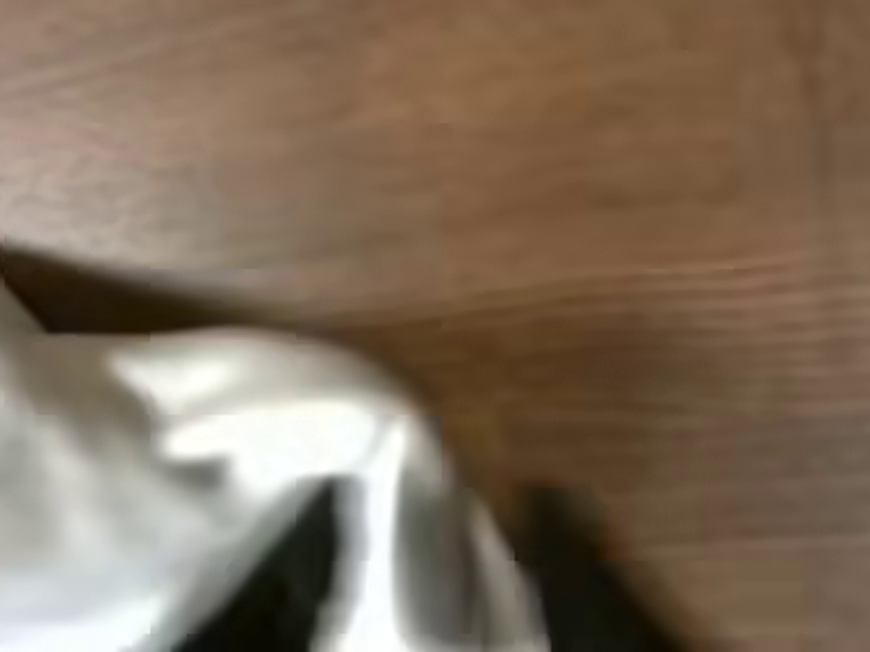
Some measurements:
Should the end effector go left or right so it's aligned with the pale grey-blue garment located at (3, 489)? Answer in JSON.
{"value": "left"}

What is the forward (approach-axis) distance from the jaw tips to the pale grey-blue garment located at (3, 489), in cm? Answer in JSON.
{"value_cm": 7}

